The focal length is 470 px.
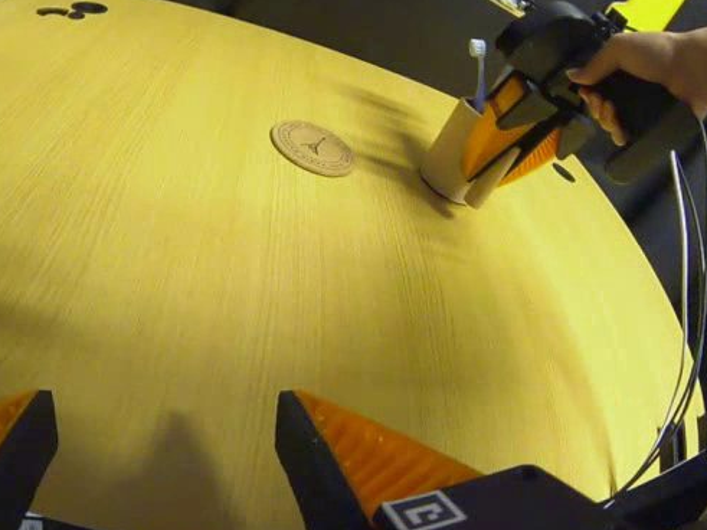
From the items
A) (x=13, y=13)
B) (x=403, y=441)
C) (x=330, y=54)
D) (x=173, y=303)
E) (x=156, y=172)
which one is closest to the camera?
(x=403, y=441)

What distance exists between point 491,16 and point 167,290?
704 mm

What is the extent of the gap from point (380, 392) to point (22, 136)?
1.113ft

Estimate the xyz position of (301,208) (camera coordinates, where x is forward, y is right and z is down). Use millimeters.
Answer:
(372, -42, -52)

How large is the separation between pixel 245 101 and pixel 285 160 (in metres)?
0.11

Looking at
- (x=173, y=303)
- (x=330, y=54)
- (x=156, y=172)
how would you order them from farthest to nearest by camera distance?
1. (x=330, y=54)
2. (x=156, y=172)
3. (x=173, y=303)

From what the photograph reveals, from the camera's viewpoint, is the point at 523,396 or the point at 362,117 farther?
the point at 362,117

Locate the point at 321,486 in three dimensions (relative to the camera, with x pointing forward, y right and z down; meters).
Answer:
(0.109, -0.002, 0.065)

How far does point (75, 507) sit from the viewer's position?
0.506 feet

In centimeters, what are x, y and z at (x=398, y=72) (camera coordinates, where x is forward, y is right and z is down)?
(74.0, 9.9, -36.3)

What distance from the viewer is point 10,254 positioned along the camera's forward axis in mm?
213

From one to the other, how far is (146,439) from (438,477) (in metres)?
0.15

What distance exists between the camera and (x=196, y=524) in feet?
0.59

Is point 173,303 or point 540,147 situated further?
point 540,147

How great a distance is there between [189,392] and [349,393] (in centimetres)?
9.8

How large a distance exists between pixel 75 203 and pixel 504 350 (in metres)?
0.36

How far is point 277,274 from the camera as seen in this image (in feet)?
1.02

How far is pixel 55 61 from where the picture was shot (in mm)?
355

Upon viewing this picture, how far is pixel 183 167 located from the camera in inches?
13.25

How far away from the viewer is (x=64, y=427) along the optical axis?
0.17 meters

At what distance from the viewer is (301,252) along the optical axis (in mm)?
336

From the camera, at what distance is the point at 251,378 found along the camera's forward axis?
0.25 metres

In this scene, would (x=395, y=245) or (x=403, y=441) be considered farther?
(x=395, y=245)
